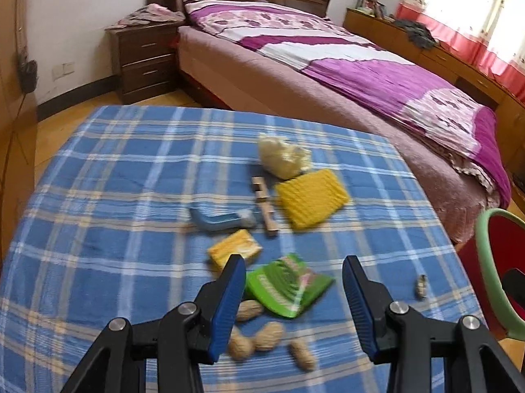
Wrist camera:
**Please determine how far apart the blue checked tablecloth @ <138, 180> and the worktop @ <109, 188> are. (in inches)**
About 1.5 inches apart.

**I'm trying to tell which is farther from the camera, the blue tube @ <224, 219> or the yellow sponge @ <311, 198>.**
The yellow sponge is farther.

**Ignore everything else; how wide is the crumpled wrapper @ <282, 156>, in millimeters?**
About 43 millimeters, judging by the image.

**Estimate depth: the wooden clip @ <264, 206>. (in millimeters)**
Around 263 millimeters.

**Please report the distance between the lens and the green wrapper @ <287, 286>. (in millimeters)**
The depth is 209 millimeters.

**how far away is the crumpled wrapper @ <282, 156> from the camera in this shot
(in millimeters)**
Roughly 284 millimeters from the viewpoint.

